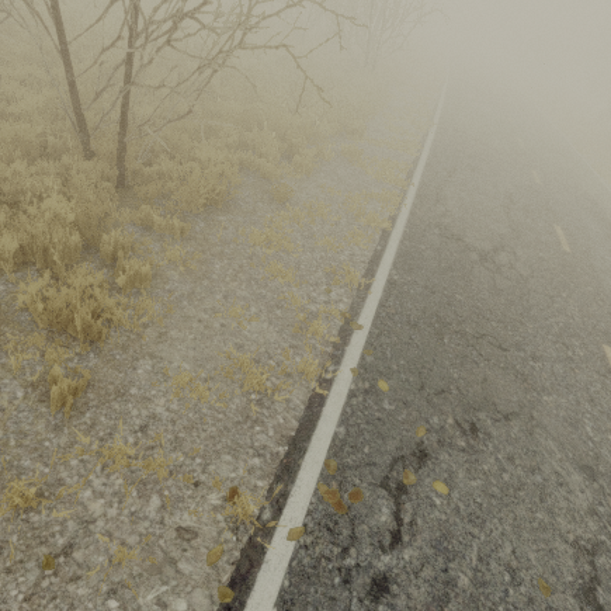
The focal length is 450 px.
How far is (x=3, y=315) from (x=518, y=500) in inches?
203

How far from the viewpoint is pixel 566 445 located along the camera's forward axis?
5.14 metres

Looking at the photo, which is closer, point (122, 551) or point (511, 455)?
point (122, 551)

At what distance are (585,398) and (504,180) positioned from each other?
878cm

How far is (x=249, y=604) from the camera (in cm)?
314

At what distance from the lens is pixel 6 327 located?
4.20 meters

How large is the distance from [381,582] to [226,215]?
520 cm

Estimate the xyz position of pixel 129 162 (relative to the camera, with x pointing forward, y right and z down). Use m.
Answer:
(6.68, -2.70, -2.22)

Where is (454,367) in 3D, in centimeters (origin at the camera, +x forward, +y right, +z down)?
(560, 181, 73)

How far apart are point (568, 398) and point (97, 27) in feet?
45.8

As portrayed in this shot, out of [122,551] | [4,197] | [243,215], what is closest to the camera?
[122,551]

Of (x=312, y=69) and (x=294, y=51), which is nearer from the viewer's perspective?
(x=312, y=69)

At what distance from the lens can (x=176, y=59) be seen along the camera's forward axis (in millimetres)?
11587

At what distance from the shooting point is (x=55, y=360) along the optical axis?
13.4ft

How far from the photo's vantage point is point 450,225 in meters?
9.06

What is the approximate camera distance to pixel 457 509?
4118mm

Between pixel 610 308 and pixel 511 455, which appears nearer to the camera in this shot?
pixel 511 455

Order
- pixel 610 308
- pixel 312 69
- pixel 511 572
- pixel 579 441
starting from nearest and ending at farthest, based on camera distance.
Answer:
1. pixel 511 572
2. pixel 579 441
3. pixel 610 308
4. pixel 312 69

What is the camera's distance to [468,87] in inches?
1088

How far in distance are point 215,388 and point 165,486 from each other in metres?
1.05

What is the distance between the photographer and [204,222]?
6.60 m

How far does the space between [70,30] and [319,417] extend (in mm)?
11825

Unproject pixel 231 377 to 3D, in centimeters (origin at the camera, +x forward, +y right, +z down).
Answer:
(461, -75, 70)
